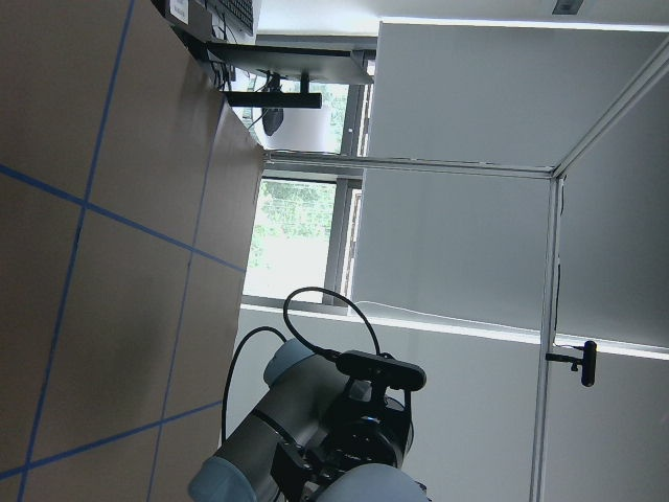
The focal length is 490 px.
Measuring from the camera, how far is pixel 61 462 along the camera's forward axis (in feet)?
2.612

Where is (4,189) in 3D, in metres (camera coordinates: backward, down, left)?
(-0.620, -0.081, 0.423)

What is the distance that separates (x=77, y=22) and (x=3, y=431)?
1.946 ft

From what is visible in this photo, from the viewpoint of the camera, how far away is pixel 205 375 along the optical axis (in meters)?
1.373

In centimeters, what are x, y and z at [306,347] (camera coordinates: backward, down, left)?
(-65.8, 12.8, 3.8)

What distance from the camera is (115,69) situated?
2.665 feet

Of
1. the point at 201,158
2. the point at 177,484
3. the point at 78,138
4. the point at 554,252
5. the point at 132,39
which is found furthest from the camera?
the point at 554,252

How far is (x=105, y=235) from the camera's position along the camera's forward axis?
2.762 feet

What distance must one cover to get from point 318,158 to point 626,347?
177.9 cm

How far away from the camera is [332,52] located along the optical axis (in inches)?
44.64

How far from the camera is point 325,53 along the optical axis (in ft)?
3.733

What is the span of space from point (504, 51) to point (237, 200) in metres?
1.990

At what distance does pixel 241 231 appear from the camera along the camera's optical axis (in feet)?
4.987

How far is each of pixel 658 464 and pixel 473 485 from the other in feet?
2.740

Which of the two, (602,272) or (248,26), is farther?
(602,272)

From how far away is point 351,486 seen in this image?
333mm

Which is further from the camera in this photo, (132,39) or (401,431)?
(132,39)

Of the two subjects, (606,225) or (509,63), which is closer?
(606,225)

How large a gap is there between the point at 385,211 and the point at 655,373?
57.76 inches

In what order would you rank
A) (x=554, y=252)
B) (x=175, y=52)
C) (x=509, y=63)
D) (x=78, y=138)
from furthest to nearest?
(x=509, y=63) > (x=554, y=252) > (x=175, y=52) > (x=78, y=138)

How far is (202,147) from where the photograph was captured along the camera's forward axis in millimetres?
1175

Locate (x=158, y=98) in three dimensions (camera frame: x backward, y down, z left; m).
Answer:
(-0.955, -0.304, 0.347)

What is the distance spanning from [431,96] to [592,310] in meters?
1.397
